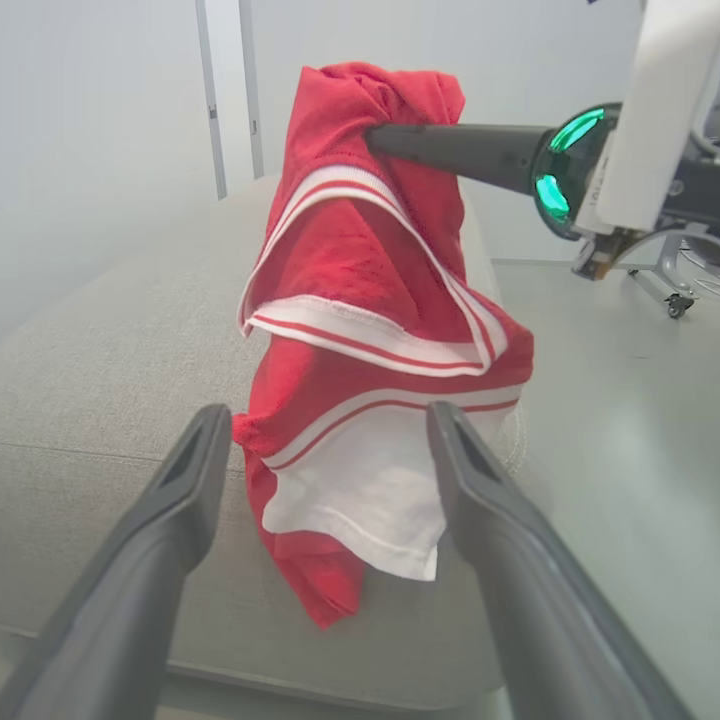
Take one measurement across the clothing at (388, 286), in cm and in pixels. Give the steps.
True span ≈ 24.3 cm
Edge pixels: (374, 567), (399, 72)
Span in the image = sqrt((399 - 374)^2 + (567 - 72)^2) = 496 px
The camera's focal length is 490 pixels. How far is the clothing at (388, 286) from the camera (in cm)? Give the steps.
Distance from the camera = focal length * true span / span in the image = 490 * 24.3 / 496 = 24.0 cm
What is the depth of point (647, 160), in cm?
13.8
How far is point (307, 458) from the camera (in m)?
0.261
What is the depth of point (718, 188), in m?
0.148
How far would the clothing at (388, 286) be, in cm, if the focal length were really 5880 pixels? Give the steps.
Distance from the camera = focal length * true span / span in the image = 5880 * 24.3 / 496 = 288.1 cm
